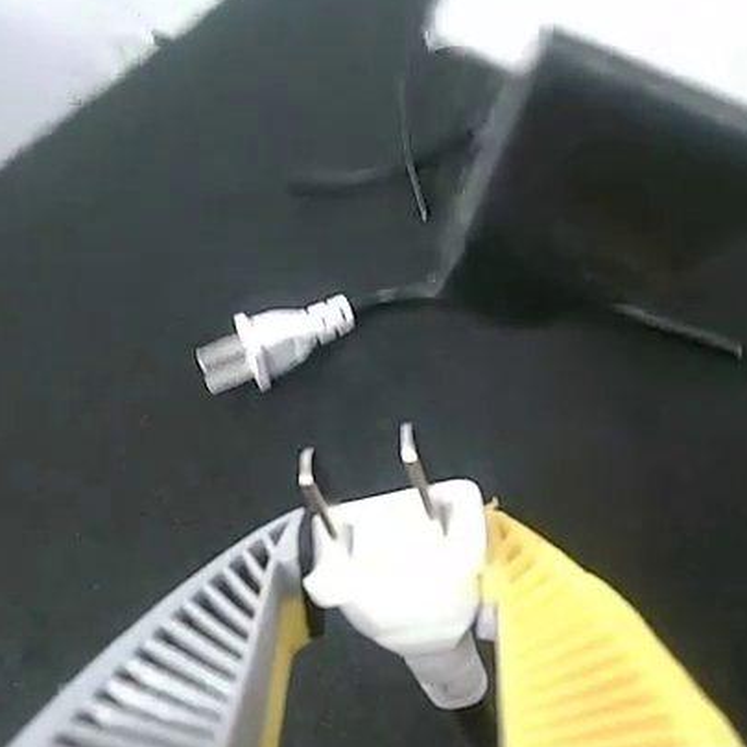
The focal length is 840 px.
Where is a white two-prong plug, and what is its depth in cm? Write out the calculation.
Location: (399, 556)
Endpoints: (312, 571), (483, 565)
Size in the image = sqrt((483 - 312)^2 + (571 - 565)^2) = 171 px
True size: about 2.2 cm
Distance from the camera = focal length * true size / size in the image = 840 * 2.2 / 171 = 10.8 cm
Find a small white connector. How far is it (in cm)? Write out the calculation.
Location: (268, 343)
Endpoints: (198, 362), (343, 334)
Size in the image = sqrt((343 - 198)^2 + (362 - 334)^2) = 148 px
True size: about 5.0 cm
Distance from the camera = focal length * true size / size in the image = 840 * 5.0 / 148 = 28.4 cm
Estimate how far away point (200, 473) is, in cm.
26.5
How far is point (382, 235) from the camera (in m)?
0.315
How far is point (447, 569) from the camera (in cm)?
10.7
